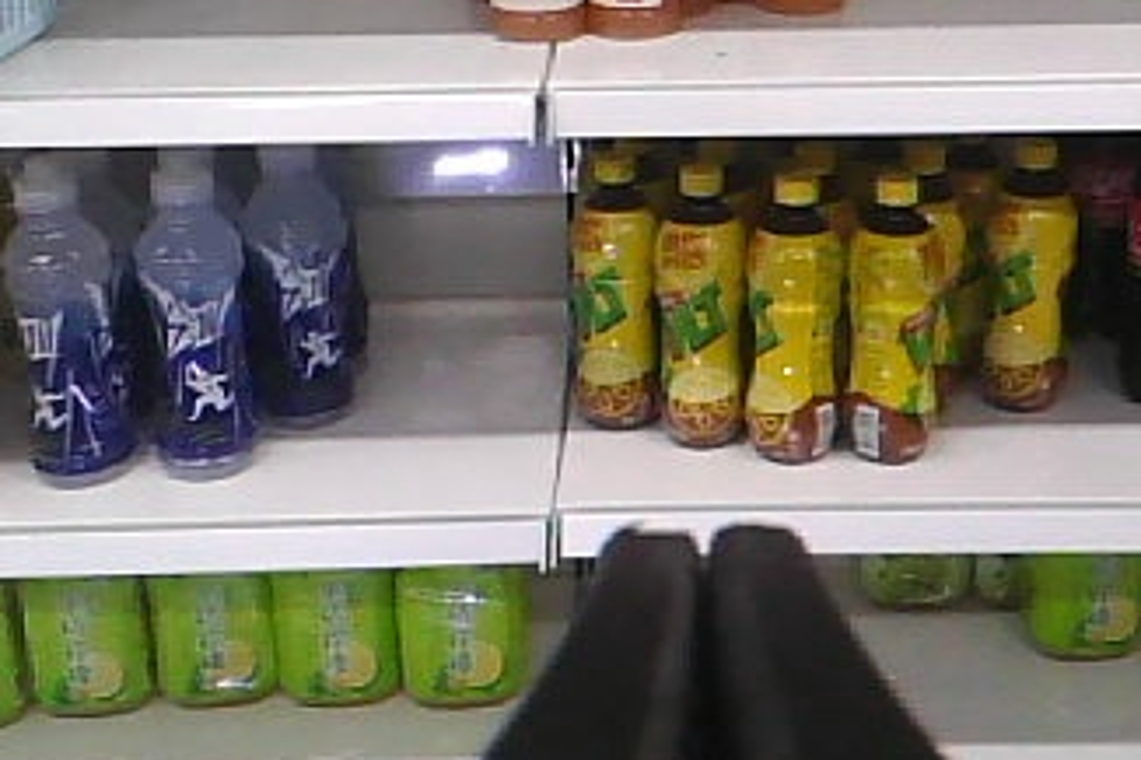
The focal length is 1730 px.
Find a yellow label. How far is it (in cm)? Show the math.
Pixel: (897, 267)
Opposite edges: (889, 403), (898, 235)
Size in pixels = sqrt((898 - 889)^2 + (403 - 235)^2) = 168 px
Actual size ≈ 12.0 cm
Distance from the camera = focal length * actual size / size in pixels = 1730 * 12.0 / 168 = 123.6 cm
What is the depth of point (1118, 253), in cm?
132.1
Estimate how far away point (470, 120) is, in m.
1.059
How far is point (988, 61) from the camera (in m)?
1.102
